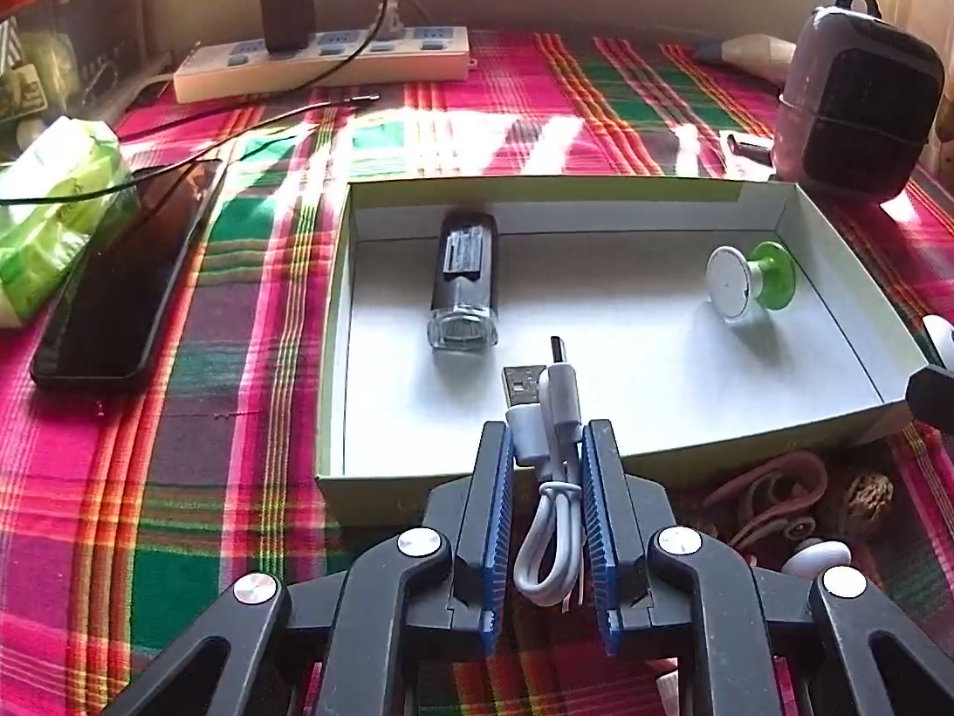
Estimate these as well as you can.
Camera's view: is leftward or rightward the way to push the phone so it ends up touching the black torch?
Rightward.
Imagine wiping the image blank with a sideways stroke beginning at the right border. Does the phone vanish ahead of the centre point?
No.
